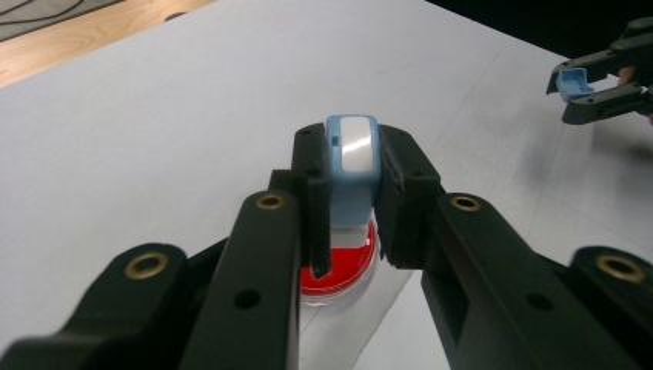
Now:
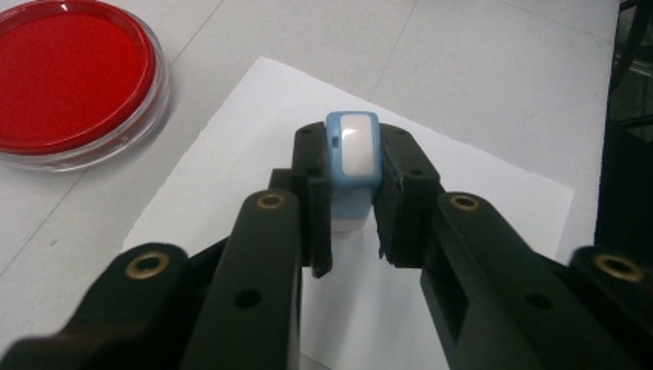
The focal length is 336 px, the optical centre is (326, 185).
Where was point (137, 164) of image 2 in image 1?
[355, 309]
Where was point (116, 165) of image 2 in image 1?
[341, 307]
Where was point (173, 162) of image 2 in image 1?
[379, 313]
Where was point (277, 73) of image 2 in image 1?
hidden
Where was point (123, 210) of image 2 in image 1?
[348, 344]
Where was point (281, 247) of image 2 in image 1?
on the gripper
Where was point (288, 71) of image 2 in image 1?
hidden
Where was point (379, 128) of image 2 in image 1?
on the gripper
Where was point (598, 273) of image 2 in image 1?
on the gripper
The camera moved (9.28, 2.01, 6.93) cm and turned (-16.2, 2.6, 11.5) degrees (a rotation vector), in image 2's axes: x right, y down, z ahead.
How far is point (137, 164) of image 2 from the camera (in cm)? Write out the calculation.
In image 1: (355, 309)
Lens distortion: small
Corrected for the turn = (355, 309) rotated by (16.2, -2.6, -11.5) degrees = (352, 203)
Disparity in x = 352 − 137 = 215 px
Pixels from centre = 352 − 326 = 26 px
Depth = (focal length × move right − pixels from centre × move ahead) ÷ disparity = (336 × 9.28 − 26 × 6.93) ÷ 215 = (3118.08 − 180.18) ÷ 215 = 2937.9 ÷ 215 = 13.7 cm
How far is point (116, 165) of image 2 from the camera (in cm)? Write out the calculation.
In image 1: (341, 307)
Lens distortion: small
Corrected for the turn = (341, 307) rotated by (16.2, -2.6, -11.5) degrees = (339, 204)
Disparity in x = 339 − 116 = 223 px
Pixels from centre = 339 − 326 = 13 px
Depth = (focal length × move right − pixels from centre × move ahead) ÷ disparity = (336 × 9.28 − 13 × 6.93) ÷ 223 = (3118.08 − 90.09) ÷ 223 = 3027.99 ÷ 223 = 13.6 cm
